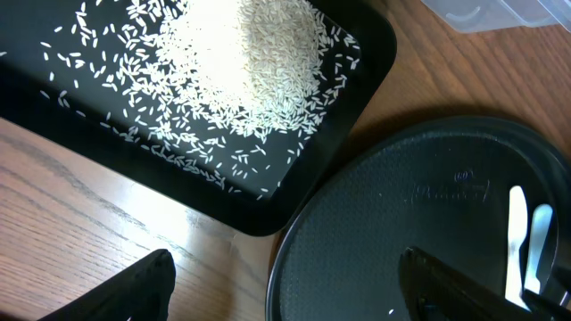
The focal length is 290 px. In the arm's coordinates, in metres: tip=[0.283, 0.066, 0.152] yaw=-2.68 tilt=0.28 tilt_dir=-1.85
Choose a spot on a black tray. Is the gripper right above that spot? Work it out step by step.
Black tray: at (30, 18)
Where the gripper would land: (250, 154)
Gap right in the picture ≈ -0.148 m
Gap up in the picture ≈ 0.102 m
Picture right, in the arm's axes = (cos(yaw), sin(yaw)) = (cos(-2.68), sin(-2.68)) = (-0.895, -0.445)
Picture up, in the arm's axes = (-sin(yaw), cos(yaw)) = (0.445, -0.895)
Move = gap right × picture right + gap up × picture up = -0.148 × (-0.895, -0.445) + 0.102 × (0.445, -0.895) = (0.178, -0.025) m
Goal = tip + move = (0.283, 0.066) + (0.178, -0.025) = (0.461, 0.041) m
Length of the move = √(0.178² + (-0.025)²) = 0.180 m
Lined up (within 0.02 m)? 0.180 ≥ 0.02, so no
